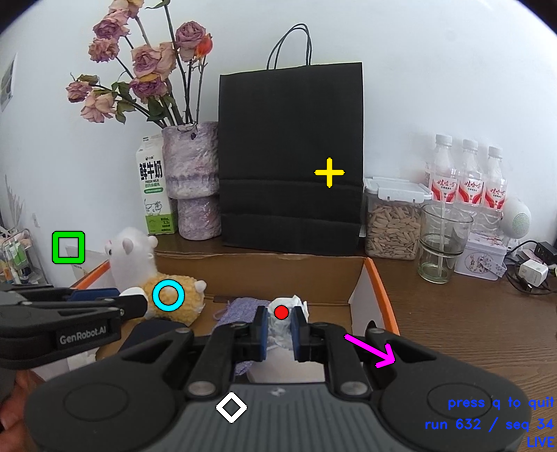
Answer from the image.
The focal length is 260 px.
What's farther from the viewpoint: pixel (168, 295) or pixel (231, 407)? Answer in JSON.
{"estimate": "pixel (168, 295)"}
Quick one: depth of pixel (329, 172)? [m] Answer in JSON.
{"estimate_m": 0.389}
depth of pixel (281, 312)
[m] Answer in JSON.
{"estimate_m": 0.128}
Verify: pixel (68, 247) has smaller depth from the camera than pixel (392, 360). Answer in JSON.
{"estimate": false}
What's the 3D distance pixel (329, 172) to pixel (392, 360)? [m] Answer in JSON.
{"estimate_m": 0.361}
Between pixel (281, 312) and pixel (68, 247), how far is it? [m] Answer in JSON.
{"estimate_m": 1.277}
